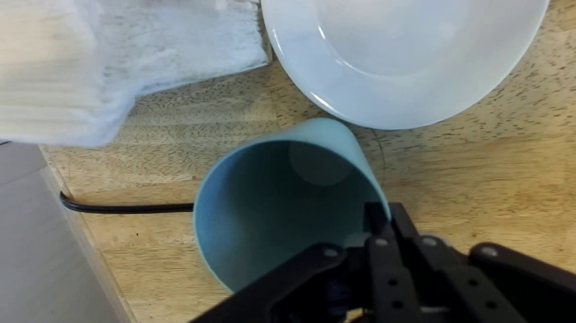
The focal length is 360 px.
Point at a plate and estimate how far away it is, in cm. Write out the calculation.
Pixel: (396, 55)
Edge pixels: (282, 65), (516, 65)
Apparent span = 516 - 282 = 234 px
Real span ≈ 14.3 cm
Depth = focal length · real span / apparent span = 360 · 14.3 / 234 = 22.0 cm
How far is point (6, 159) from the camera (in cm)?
106.1
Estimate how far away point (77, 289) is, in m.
1.272
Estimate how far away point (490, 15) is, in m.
0.214
